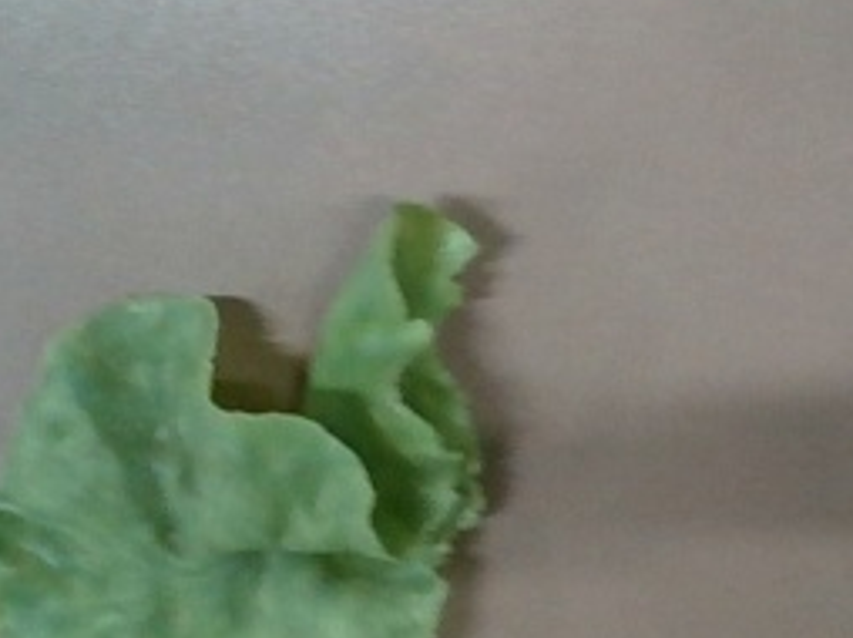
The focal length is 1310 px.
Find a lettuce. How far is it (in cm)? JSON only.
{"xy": [223, 575], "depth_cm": 27.2}
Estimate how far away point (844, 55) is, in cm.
23.2
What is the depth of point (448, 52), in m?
0.24
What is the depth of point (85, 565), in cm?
27.9
